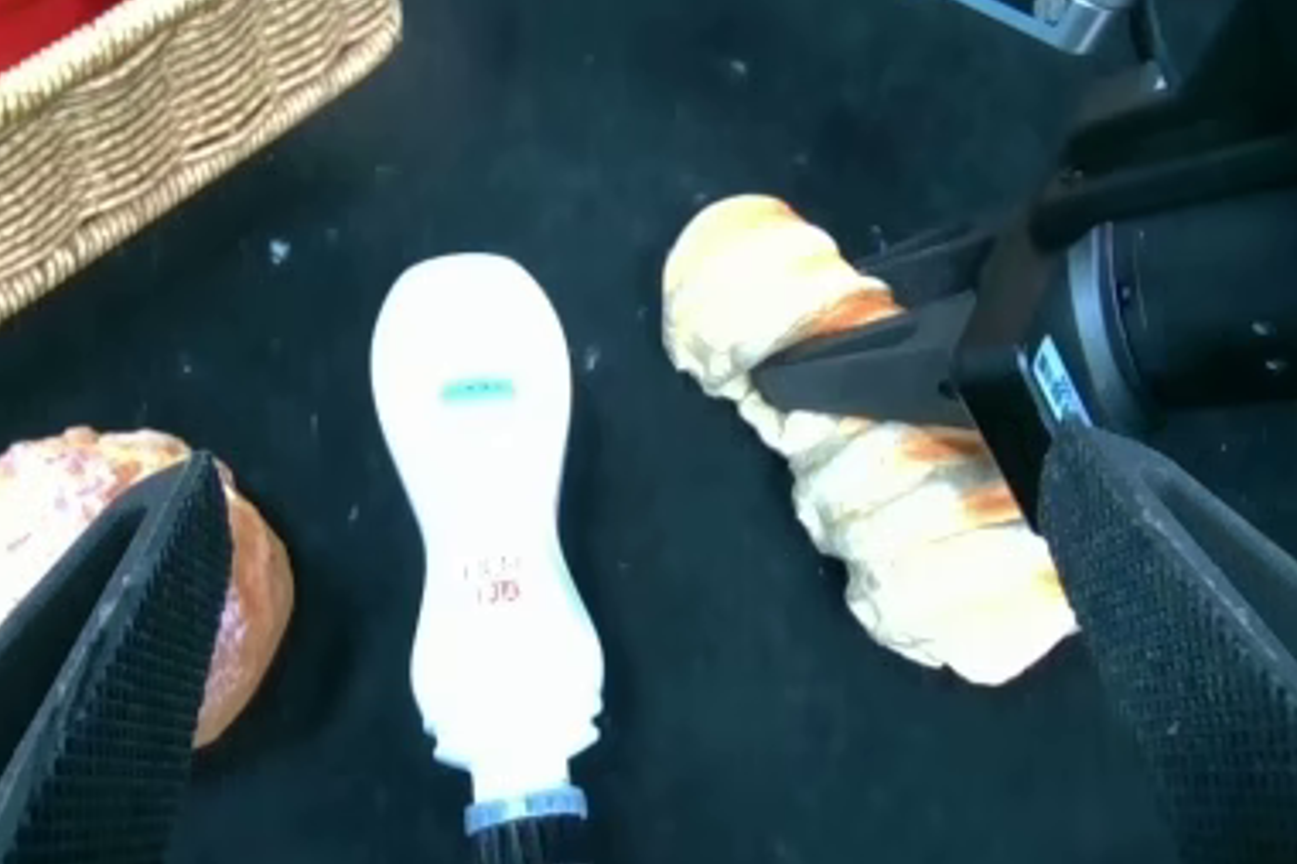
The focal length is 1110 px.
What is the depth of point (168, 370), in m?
0.289
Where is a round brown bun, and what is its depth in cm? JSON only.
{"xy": [25, 510], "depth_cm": 21.8}
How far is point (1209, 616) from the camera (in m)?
0.091
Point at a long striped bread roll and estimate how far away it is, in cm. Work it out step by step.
Pixel: (902, 503)
Endpoints: (699, 213), (1026, 668)
Apparent span = √((1026 - 699)² + (668 - 213)²) = 560 px
Real span ≈ 14.1 cm
Distance = focal length · real span / apparent span = 1110 · 14.1 / 560 = 27.9 cm
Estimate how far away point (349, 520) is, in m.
0.280
